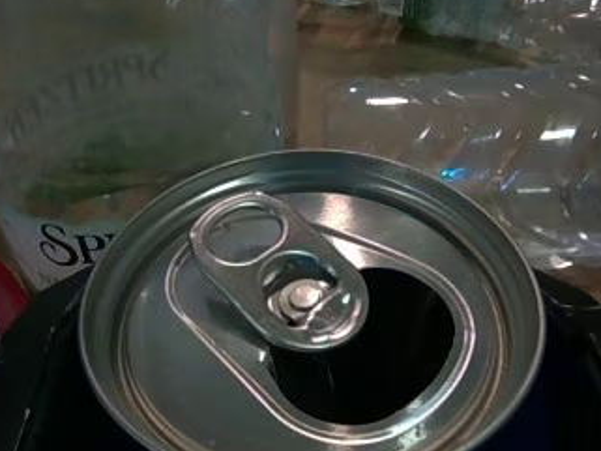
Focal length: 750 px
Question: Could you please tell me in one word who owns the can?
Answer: Unknown

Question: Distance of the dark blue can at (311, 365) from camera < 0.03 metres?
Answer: No.

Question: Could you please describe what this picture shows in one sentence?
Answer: It is a close-up of the top of an opened metal drink can, with a clear container bearing dark lettering and some shiny transparent plastic behind it.

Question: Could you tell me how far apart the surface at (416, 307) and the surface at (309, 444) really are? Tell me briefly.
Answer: 0.020 metres or so.

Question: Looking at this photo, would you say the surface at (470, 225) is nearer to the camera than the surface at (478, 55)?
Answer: Yes.

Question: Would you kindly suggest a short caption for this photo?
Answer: Opened drink can, close up

